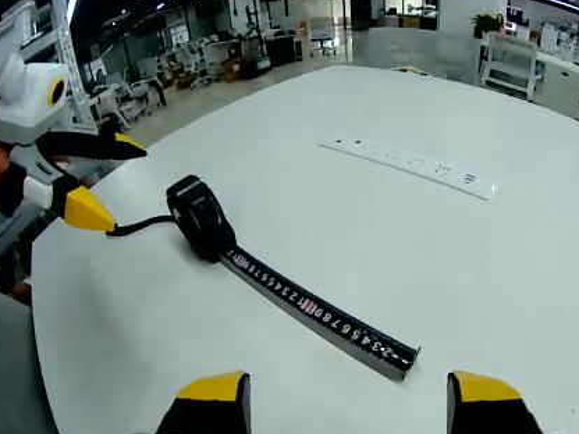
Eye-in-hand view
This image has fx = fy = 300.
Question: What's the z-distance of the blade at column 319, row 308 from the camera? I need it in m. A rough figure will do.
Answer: 0.25

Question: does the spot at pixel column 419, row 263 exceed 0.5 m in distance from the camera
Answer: No

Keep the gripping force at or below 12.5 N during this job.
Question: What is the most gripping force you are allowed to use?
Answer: 12.5 N

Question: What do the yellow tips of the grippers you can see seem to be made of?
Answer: Plastic or rubber

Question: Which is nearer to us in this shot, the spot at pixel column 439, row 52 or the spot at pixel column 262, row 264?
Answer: spot at pixel column 262, row 264

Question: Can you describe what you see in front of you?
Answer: A black tape measure with its numbered strip pulled out lies on a white table near a long white strip, with yellow-tipped grippers in view and a cluttered workspace behind.

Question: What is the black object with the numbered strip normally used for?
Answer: Measuring lengths

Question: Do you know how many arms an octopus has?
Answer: An octopus has eight arms.

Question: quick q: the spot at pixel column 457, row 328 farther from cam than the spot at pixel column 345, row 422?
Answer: Yes

